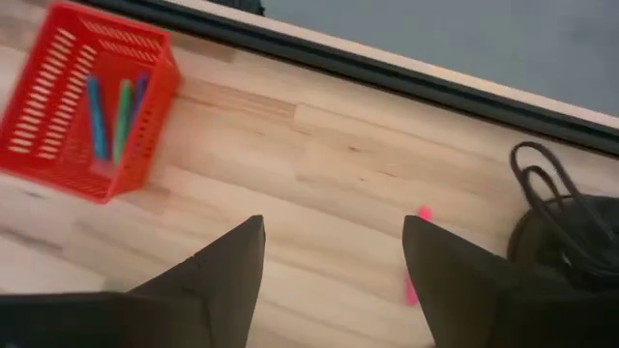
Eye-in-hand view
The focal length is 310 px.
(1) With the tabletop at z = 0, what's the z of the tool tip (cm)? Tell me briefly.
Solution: I'd estimate 18.4 centimeters.
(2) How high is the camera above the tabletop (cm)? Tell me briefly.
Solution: The camera is at 29.5 centimeters.
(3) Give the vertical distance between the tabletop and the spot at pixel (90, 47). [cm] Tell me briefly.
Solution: Its height is 1.6 centimeters.
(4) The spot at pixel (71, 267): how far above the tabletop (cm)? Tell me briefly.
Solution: It's 0.0 centimeters up.
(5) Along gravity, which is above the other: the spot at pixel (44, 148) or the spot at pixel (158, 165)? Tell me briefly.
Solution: The spot at pixel (44, 148) is higher.
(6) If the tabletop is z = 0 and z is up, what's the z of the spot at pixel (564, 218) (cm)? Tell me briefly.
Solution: Its height is 2.7 centimeters.
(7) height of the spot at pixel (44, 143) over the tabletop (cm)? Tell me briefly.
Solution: It's 2.2 centimeters up.
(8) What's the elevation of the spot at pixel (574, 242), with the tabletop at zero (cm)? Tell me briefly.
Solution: It's 3.8 centimeters up.
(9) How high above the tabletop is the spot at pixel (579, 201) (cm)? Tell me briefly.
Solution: Its height is 2.4 centimeters.
